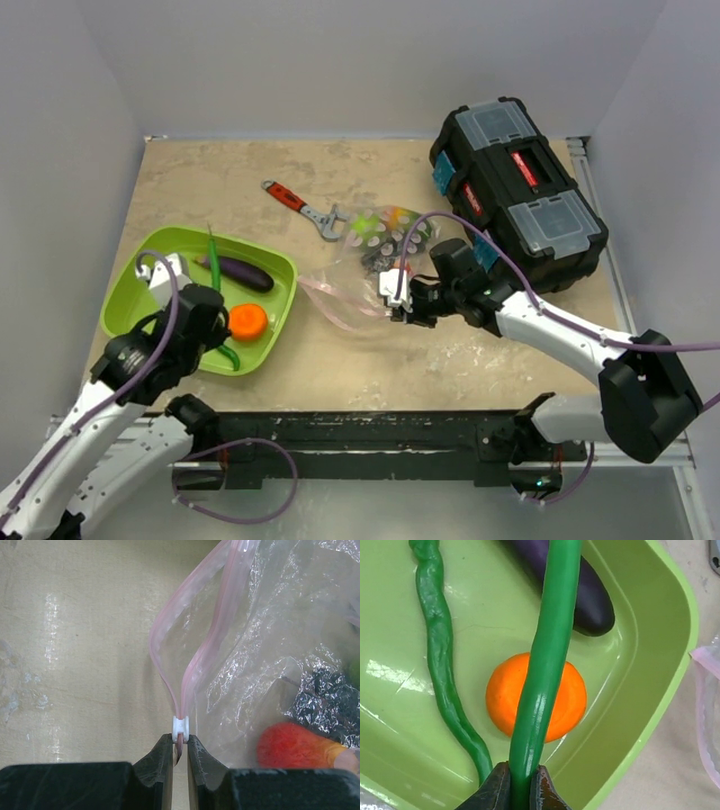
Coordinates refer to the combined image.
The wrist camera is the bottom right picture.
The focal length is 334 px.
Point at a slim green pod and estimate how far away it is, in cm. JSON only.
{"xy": [549, 645], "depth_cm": 13.9}
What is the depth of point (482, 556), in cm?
30.9
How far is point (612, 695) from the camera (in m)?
0.331
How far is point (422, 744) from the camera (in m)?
0.293
